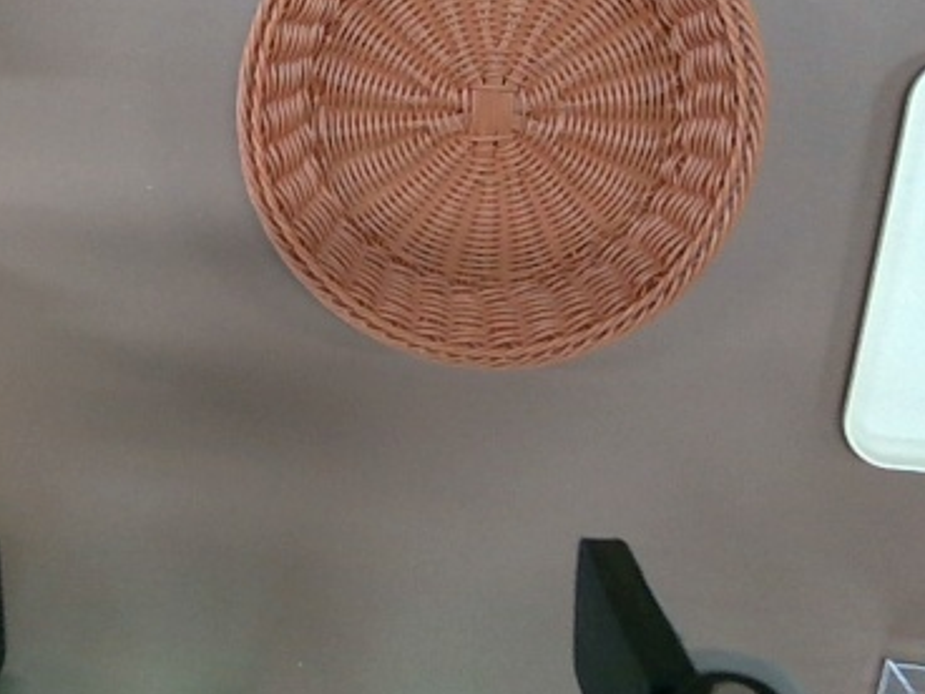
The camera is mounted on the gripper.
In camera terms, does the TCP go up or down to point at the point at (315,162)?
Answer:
up
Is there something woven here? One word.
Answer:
Yes
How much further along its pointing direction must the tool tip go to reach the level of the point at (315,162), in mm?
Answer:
442
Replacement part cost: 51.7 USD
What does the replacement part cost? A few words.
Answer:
51.7 USD
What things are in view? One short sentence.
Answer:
A round wicker basket, part of a pale tray-like object, and a black gripper finger are visible on a grey-brown surface.
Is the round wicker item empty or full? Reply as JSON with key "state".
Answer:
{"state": "empty"}
